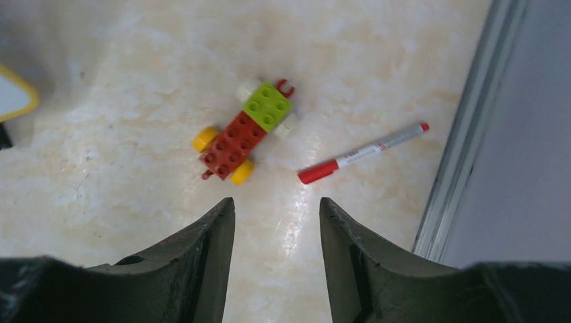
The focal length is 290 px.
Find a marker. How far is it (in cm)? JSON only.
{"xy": [320, 171], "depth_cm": 29.7}
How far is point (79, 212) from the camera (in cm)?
30.5
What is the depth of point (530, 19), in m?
0.28
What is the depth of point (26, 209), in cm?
30.3
